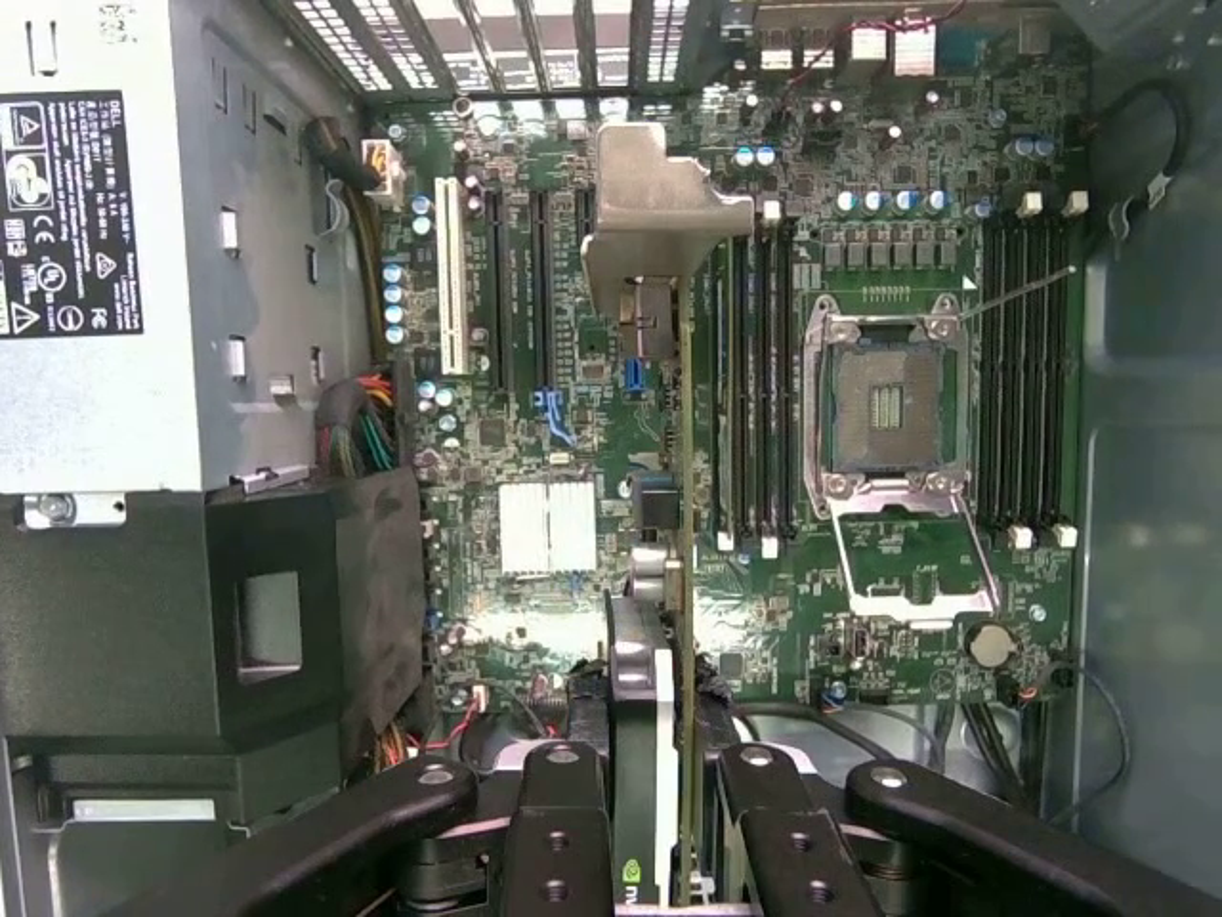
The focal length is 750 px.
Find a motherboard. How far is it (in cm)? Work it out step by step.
Location: (888, 329)
Opposite edges: (413, 381), (1077, 360)
Span in pixels = √((1077 − 413)² + (381 − 360)²) = 664 px
Real span ≈ 30.6 cm
Depth = focal length × real span / span in pixels = 750 × 30.6 / 664 = 34.6 cm
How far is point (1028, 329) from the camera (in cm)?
34.1
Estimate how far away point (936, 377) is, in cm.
34.5
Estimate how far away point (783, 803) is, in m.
0.093
